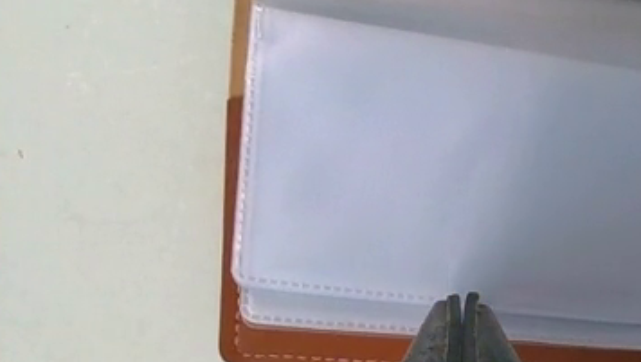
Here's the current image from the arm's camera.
### Compute the norm of the vector from the spot at pixel <472, 299> to the spot at pixel <261, 280>.
Options: 1.7 in | 0.4 in | 0.8 in
1.7 in

### So is the spot at pixel <616, 285> further from the camera than 4.1 in, would you say?
Options: No | Yes
Yes

### Guess how far the spot at pixel <472, 299> is from the lens.
Options: 10.4 in | 20.5 in | 5.3 in
5.3 in

### What is the depth value of the spot at pixel <371, 139>?
Options: 5.7 in | 8.5 in
5.7 in

### Could you estimate how far the spot at pixel <261, 280> is from the camera?
Options: 3.3 in | 6.2 in | 1.8 in
6.2 in

### Depth to the spot at pixel <496, 4>, please.
Options: 2.8 in | 5.3 in
5.3 in

### What's the distance from my viewpoint to the spot at pixel <112, 67>?
Options: 3.0 in | 2.1 in | 6.2 in | 4.3 in
6.2 in

### I want to know how far the spot at pixel <616, 285> is from the spot at pixel <496, 4>.
Options: 3.8 in | 2.4 in | 9.3 in | 5.9 in
2.4 in

